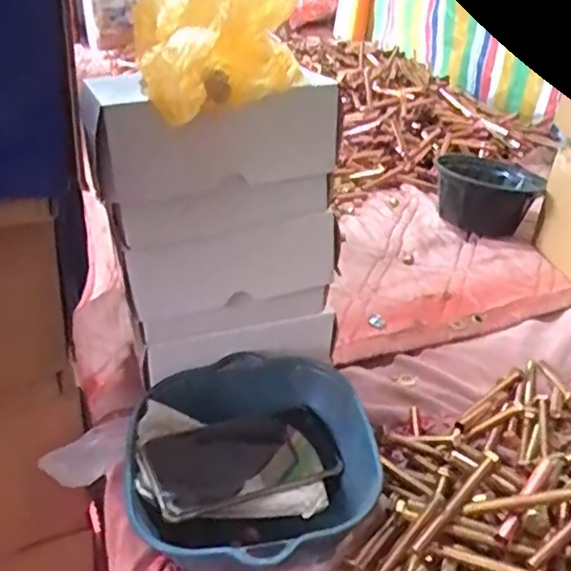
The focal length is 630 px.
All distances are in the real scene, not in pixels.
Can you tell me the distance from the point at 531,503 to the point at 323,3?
177.3 cm

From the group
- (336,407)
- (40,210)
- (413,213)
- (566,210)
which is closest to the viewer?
(40,210)

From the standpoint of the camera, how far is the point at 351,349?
2.258 ft

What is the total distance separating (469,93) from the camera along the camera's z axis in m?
1.47

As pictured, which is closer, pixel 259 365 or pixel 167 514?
pixel 167 514

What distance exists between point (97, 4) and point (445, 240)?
49.78 inches

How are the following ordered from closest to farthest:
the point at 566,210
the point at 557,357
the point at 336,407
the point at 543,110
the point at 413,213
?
1. the point at 336,407
2. the point at 557,357
3. the point at 566,210
4. the point at 413,213
5. the point at 543,110

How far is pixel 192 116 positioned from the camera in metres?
0.40

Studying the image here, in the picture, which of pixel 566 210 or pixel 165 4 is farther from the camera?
pixel 566 210

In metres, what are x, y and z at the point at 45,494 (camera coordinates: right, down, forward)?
(-0.210, 0.183, 0.560)

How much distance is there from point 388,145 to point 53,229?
29.81 inches

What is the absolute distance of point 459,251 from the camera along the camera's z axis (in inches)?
34.06

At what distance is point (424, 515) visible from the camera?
0.45 m

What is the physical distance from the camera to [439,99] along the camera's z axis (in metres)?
1.15

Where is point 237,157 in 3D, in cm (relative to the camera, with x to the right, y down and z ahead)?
(-3.5, -9.5, 46.3)

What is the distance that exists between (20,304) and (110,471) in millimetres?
166

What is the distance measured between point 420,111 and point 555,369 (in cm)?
56.2

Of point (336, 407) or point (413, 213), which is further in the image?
point (413, 213)

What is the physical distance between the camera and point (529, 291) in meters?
0.80

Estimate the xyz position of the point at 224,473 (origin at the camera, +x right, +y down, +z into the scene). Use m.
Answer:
(-0.062, 0.191, 0.645)

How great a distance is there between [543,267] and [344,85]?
20.99 inches

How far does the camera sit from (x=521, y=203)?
874 millimetres

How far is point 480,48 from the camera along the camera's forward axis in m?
1.43
